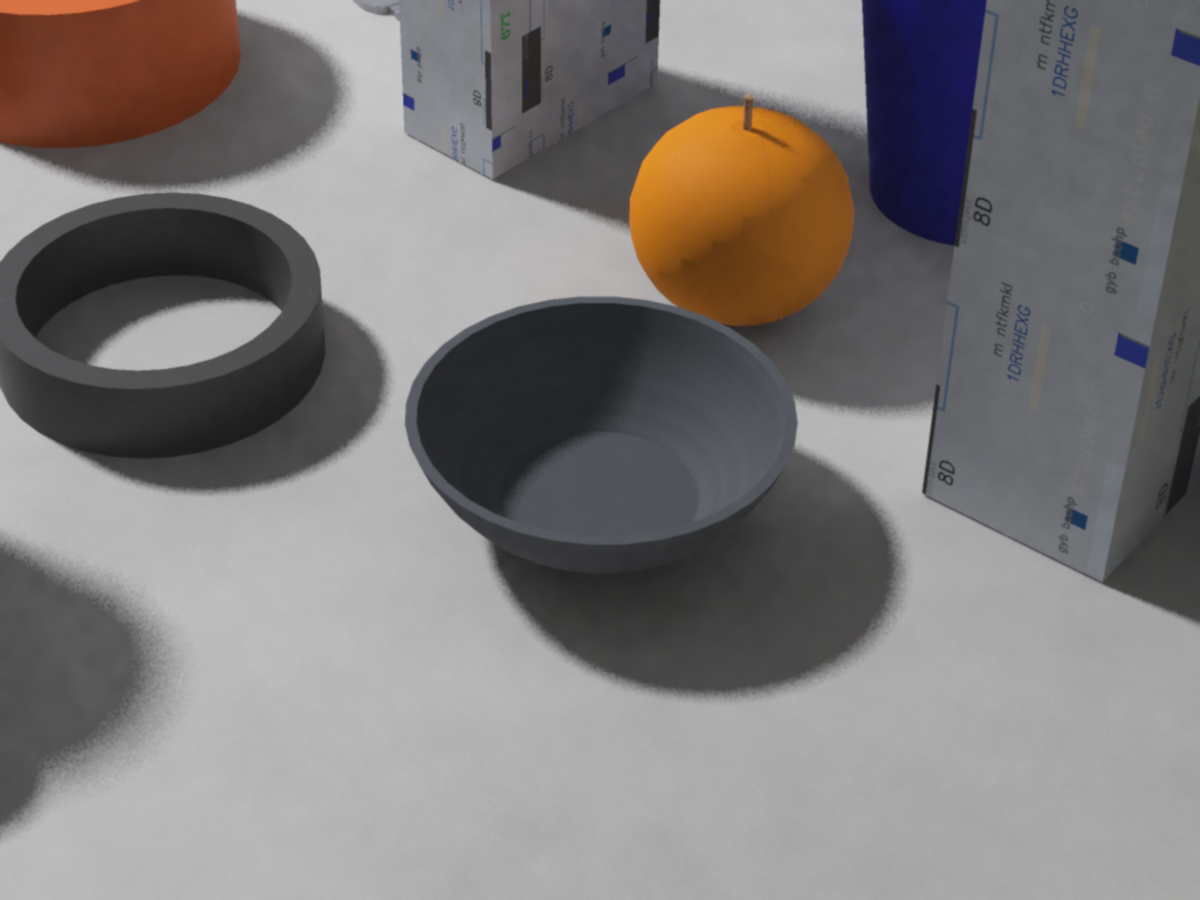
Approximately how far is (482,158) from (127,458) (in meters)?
0.166

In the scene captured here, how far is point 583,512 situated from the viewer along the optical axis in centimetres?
65.2

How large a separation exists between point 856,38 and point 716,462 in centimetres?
24.1

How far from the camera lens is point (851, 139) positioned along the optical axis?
799 millimetres

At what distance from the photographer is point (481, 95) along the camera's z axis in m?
0.760

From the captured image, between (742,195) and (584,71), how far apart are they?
125 millimetres

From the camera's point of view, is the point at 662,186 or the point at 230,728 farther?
the point at 662,186

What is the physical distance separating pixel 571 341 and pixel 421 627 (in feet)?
0.325

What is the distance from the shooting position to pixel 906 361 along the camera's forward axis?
710mm

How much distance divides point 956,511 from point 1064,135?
0.124 m

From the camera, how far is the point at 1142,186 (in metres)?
0.568

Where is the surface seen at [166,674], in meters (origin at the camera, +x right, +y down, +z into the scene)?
(-0.106, 0.055, 0.610)

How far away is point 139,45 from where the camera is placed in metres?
0.773

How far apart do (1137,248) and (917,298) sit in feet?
0.521

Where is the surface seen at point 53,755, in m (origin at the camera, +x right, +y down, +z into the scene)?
(-0.129, 0.072, 0.589)

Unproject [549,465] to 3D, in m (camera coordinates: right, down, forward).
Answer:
(-0.014, 0.004, 0.666)

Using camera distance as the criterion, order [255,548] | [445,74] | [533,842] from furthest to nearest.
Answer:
[445,74], [255,548], [533,842]

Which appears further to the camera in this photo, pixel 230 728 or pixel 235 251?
pixel 235 251

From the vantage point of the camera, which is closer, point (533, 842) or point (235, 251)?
point (533, 842)

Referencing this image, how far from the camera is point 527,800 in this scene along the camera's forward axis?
22.85 inches

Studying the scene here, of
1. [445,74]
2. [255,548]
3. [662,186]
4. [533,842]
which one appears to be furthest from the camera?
[445,74]

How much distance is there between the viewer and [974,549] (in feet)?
2.131

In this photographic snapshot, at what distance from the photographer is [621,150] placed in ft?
2.597
